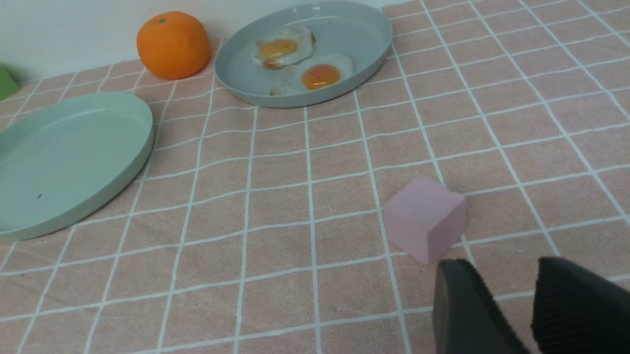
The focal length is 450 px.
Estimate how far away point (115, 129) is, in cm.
43.7
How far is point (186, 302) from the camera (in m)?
0.286
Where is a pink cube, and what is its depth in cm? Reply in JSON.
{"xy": [425, 219], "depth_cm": 24.9}
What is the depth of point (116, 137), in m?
0.427
